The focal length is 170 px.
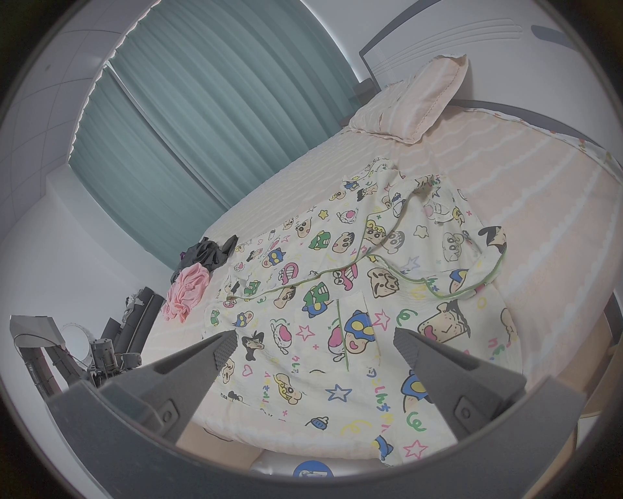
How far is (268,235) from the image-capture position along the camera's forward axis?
0.492 metres

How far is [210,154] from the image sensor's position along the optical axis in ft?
4.340

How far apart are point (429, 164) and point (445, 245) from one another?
0.236 m

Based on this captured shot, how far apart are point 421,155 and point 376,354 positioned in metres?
0.444

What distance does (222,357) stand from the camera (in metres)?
0.074

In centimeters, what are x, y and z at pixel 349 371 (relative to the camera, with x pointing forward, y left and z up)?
(15.4, -4.2, -13.0)

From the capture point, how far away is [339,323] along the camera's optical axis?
20.0cm

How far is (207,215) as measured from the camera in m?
1.695

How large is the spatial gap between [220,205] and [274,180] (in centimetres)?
92.8

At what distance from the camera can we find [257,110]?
1146 millimetres

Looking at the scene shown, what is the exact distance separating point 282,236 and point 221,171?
4.898ft

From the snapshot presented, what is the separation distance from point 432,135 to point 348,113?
4.331 ft

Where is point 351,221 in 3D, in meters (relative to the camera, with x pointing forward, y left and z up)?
(0.314, -0.078, 0.054)

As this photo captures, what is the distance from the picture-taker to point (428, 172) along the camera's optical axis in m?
0.286

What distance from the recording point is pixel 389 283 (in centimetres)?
18.3

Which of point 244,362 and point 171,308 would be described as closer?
point 244,362

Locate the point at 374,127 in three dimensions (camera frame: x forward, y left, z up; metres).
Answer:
(0.561, -0.259, 0.495)

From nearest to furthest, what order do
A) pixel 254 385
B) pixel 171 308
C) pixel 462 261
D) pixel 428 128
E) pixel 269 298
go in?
pixel 462 261, pixel 254 385, pixel 269 298, pixel 428 128, pixel 171 308

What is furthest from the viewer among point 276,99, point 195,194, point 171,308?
point 195,194

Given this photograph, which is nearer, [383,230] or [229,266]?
[383,230]

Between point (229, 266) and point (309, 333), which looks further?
point (229, 266)

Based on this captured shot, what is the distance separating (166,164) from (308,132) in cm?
148.5

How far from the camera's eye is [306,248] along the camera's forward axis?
339 millimetres
